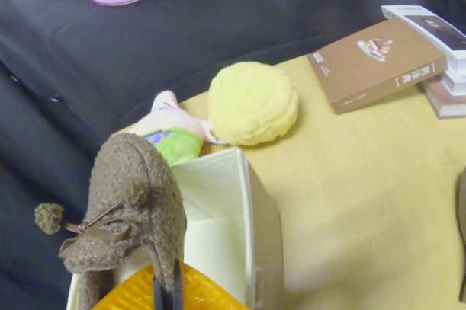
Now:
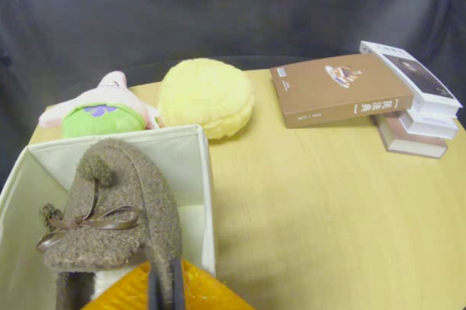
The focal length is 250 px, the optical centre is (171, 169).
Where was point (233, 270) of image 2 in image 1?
[302, 264]
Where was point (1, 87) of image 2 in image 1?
[65, 123]
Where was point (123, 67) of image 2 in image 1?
[172, 83]
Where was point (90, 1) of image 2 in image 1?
[116, 29]
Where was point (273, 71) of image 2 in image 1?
[310, 58]
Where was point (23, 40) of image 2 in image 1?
[69, 78]
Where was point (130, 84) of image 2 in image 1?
[180, 100]
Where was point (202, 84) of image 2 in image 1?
[243, 92]
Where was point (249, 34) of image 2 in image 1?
[278, 23]
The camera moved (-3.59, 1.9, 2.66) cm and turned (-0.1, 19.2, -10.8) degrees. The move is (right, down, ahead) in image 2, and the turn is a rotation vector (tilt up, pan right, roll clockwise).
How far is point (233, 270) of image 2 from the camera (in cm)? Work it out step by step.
Match in image 1: (302, 264)
Lens distortion: too large to triangulate
Estimated depth ≈ 28.9 cm
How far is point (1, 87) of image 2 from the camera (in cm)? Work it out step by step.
Match in image 1: (65, 123)
Lens distortion: too large to triangulate
Estimated depth ≈ 58.8 cm
